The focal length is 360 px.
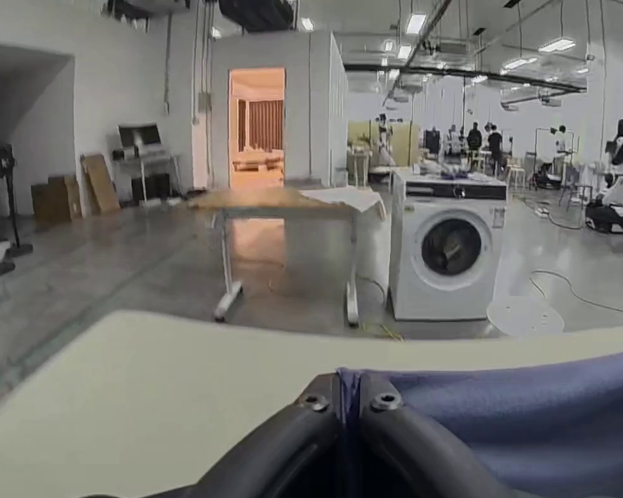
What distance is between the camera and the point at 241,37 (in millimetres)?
6081

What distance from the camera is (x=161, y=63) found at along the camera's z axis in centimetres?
566.1

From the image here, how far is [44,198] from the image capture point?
4.316m

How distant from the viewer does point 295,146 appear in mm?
6653

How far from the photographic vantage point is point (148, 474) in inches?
18.55

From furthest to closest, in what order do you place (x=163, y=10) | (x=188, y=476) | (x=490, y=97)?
(x=490, y=97), (x=163, y=10), (x=188, y=476)

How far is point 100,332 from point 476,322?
75.35 inches

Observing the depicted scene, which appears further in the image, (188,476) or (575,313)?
(575,313)

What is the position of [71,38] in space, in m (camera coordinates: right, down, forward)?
(-3.452, -2.803, 3.739)

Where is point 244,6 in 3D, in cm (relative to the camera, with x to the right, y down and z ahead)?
(-116.5, -383.9, 482.1)

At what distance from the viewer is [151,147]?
5.398 m

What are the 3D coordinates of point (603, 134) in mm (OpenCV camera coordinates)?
(5464, -2085, 4987)

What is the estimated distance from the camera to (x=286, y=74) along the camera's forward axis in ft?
20.473

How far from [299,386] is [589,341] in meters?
0.769

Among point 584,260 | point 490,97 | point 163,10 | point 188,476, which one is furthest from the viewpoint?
point 490,97

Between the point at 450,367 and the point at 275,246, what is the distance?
297.3 cm

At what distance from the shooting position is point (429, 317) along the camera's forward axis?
2.005 m

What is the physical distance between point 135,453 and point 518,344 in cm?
88.5

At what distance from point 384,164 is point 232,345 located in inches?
270.28

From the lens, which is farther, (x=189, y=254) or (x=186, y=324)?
(x=189, y=254)

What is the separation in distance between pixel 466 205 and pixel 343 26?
8.018 metres

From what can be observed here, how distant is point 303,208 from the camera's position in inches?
70.10

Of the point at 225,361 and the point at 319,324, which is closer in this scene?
the point at 225,361
